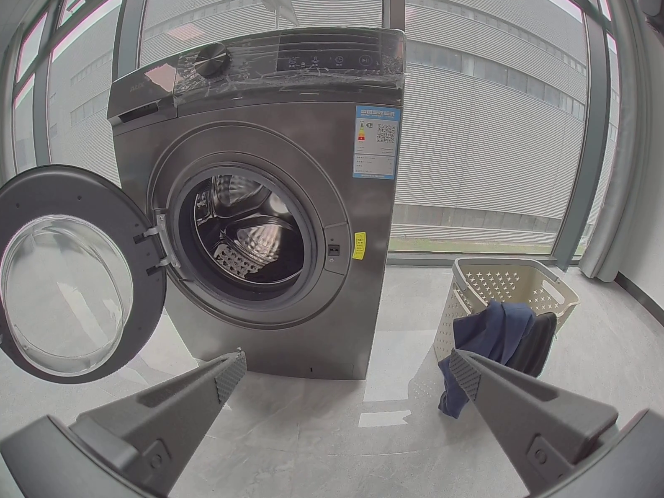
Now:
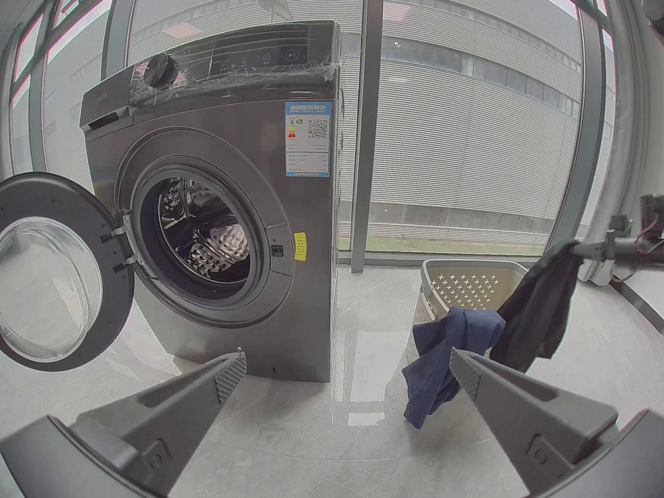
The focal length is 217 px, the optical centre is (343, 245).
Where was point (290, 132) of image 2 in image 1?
[359, 135]
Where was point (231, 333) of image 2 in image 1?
[271, 334]
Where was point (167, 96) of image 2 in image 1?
[222, 89]
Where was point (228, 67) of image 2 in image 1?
[298, 64]
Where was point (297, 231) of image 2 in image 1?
[357, 230]
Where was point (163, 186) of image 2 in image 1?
[205, 183]
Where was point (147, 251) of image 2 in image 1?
[183, 252]
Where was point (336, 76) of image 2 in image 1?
[402, 84]
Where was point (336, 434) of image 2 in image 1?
[375, 429]
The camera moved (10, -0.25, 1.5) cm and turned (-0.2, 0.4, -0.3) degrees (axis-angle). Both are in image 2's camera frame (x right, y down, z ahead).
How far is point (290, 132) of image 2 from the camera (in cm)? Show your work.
Match in image 1: (359, 135)
Lens distortion: too large to triangulate
Estimated depth ~ 28.9 cm
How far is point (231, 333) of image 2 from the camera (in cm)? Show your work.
Match in image 1: (271, 334)
Lens distortion: too large to triangulate
Estimated depth ~ 49.2 cm
